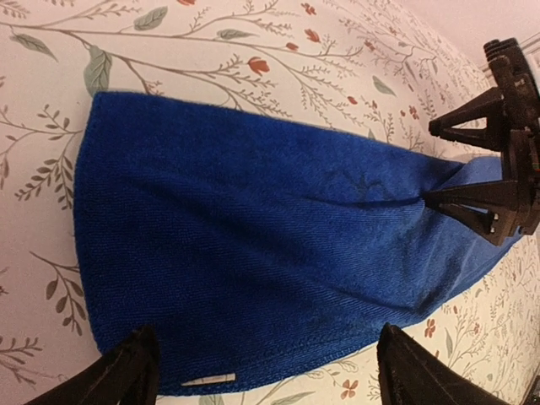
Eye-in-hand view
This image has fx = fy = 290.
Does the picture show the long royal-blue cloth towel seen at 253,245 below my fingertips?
no
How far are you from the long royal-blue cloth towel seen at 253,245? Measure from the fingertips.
1.9 inches
